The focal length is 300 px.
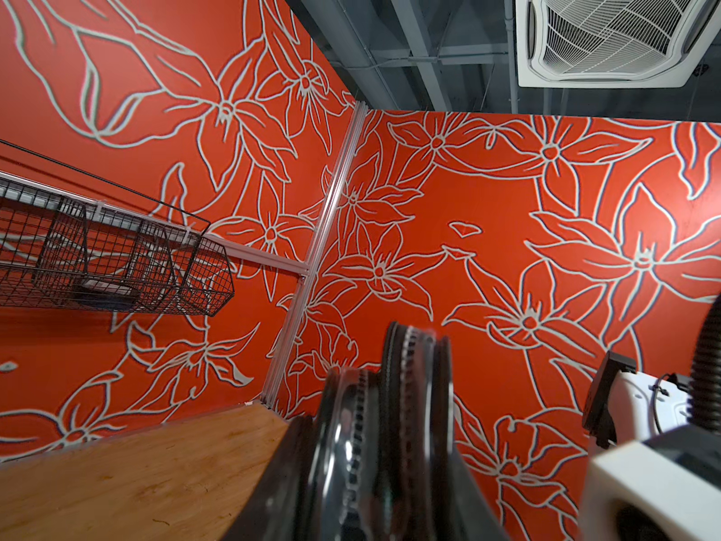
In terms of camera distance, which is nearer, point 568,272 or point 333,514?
point 333,514

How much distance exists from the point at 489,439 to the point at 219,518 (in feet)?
1.795

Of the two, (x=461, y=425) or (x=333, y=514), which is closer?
(x=333, y=514)

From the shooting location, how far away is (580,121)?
691mm

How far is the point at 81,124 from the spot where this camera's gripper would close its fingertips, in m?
0.599

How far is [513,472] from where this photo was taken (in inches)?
25.56

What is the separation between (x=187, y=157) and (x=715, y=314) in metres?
0.713

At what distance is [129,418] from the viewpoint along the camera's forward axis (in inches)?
25.53

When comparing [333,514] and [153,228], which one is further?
[153,228]

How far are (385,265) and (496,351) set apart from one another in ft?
1.172

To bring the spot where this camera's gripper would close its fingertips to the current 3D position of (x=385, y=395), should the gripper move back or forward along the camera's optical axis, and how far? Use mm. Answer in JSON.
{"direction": "back", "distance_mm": 19}

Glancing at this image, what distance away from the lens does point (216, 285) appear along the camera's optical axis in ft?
2.383

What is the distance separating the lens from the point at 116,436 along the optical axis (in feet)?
1.985

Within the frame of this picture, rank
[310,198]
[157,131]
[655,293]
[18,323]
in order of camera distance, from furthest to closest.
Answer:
[310,198] > [655,293] > [157,131] > [18,323]

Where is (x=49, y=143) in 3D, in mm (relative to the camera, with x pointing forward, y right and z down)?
(431, -427, -164)

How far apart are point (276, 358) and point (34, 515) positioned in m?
0.570

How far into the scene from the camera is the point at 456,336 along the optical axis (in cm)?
75.2

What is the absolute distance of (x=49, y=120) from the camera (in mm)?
426

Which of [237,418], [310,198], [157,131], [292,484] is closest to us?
[292,484]

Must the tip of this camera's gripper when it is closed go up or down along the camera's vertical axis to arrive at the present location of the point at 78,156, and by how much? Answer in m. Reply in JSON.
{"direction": "up", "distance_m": 0.206}

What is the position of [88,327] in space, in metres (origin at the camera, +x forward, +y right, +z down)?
(0.543, -0.465, 0.091)

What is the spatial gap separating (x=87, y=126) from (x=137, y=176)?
89mm

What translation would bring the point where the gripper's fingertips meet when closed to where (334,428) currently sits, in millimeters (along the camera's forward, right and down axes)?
(-24, -10, -13)

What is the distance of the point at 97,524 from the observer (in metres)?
0.449

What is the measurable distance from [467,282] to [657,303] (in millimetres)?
366

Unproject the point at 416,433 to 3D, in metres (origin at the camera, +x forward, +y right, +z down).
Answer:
(0.070, 0.013, 0.035)

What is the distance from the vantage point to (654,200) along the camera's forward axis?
604 mm
